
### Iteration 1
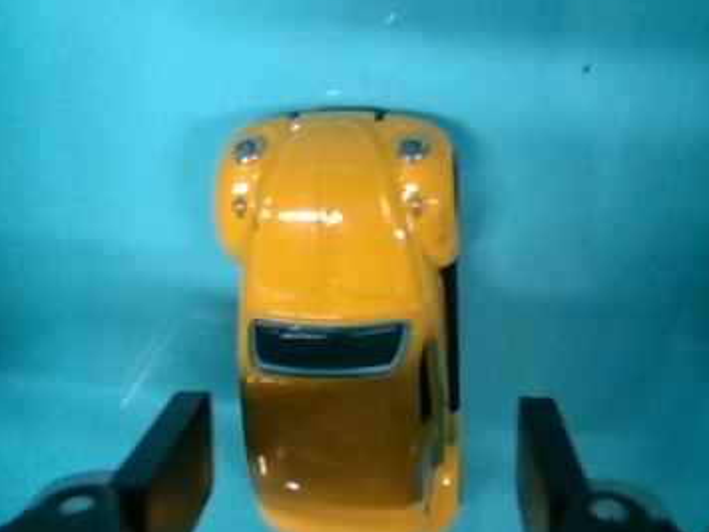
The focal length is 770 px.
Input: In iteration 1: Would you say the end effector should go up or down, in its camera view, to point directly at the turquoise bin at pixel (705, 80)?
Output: Up

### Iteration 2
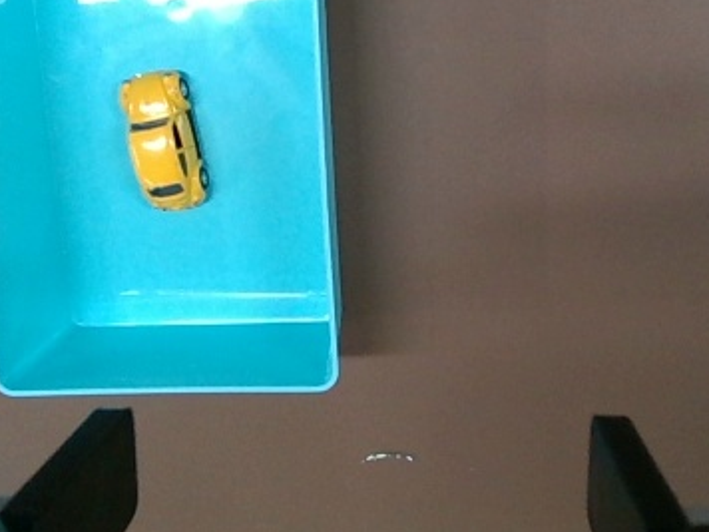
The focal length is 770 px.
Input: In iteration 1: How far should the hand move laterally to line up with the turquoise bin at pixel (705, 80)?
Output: Right: 7.0 cm
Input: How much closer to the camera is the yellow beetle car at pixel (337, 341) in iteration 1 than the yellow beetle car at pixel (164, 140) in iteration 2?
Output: 42.4 cm
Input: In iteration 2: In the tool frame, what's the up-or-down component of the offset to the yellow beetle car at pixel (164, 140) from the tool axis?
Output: Up: 4.7 cm
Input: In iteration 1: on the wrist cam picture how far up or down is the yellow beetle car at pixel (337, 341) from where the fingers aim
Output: Up: 3.2 cm
